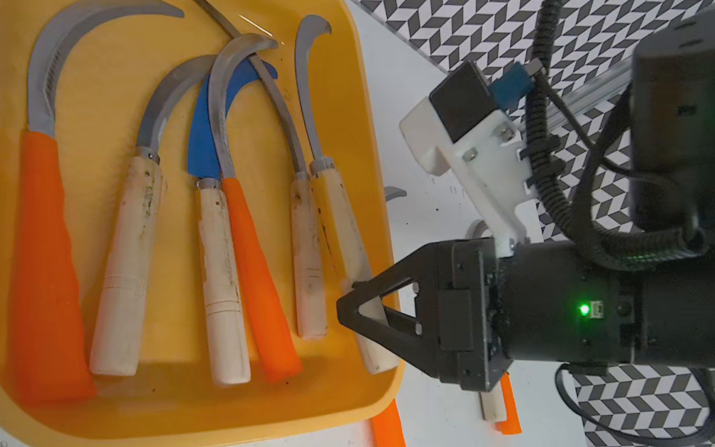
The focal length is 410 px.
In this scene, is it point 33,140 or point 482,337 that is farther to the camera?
point 33,140

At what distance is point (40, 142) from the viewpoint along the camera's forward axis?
22.5 cm

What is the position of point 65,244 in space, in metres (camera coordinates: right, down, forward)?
(-0.167, 0.011, 0.215)

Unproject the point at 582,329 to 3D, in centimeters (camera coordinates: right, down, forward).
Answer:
(9.9, 4.6, 18.9)

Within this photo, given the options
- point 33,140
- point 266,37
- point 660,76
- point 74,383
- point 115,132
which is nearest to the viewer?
point 660,76

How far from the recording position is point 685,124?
0.510 ft

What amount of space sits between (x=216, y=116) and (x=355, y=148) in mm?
113

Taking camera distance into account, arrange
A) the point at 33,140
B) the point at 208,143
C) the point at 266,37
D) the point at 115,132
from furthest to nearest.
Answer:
the point at 266,37 → the point at 208,143 → the point at 115,132 → the point at 33,140

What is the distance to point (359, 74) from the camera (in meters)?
0.364

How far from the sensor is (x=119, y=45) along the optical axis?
295 millimetres

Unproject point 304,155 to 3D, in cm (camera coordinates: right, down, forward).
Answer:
(-5.0, -5.4, 37.7)

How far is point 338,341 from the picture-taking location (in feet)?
1.031

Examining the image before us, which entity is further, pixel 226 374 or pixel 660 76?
pixel 226 374

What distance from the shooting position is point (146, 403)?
215mm

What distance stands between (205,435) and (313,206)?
0.637 feet

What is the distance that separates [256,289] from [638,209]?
219mm

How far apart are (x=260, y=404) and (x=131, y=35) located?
265 mm

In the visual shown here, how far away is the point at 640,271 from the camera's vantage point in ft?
0.592

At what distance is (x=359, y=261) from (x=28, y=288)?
7.56 inches

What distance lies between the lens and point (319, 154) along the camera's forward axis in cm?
33.4

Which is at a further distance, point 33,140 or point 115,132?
point 115,132

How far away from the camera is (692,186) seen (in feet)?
0.532

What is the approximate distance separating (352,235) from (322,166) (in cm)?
5.9
